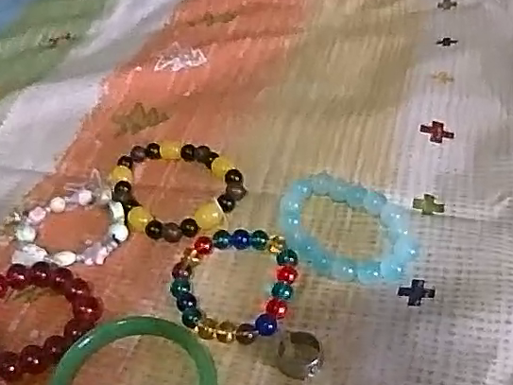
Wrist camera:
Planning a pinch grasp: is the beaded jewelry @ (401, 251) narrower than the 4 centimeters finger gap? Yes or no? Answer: no
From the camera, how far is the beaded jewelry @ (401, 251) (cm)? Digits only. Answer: 27.3
